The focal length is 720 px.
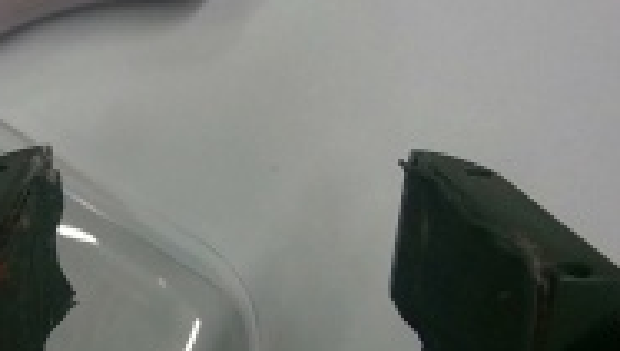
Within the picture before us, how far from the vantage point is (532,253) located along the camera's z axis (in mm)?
79

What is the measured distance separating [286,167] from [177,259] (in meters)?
0.033

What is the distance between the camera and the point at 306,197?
0.534 feet

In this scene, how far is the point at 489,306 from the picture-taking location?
85mm

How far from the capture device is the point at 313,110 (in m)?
0.172

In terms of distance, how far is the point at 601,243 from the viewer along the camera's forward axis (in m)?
0.165

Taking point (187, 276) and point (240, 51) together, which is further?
point (240, 51)

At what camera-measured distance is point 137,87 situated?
17.0cm

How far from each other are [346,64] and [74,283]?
0.082 meters

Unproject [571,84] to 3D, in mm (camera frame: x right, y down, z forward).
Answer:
(59, -21, 182)

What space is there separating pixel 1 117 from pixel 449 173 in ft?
0.369

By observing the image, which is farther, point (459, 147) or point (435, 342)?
point (459, 147)

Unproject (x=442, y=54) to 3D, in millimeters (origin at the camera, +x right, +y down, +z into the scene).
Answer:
(30, -29, 182)

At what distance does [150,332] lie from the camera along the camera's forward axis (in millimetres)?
146

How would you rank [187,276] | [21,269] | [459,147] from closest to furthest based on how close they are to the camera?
1. [21,269]
2. [187,276]
3. [459,147]

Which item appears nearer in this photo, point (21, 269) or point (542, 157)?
point (21, 269)

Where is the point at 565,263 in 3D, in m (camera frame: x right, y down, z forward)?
(0.025, 0.009, 0.078)

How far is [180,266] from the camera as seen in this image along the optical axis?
152 millimetres

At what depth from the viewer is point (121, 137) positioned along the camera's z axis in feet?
0.538

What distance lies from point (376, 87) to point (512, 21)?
3.9 centimetres

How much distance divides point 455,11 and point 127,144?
0.285 ft

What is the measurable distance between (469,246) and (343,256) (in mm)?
71

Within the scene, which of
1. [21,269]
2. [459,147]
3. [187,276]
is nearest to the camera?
[21,269]
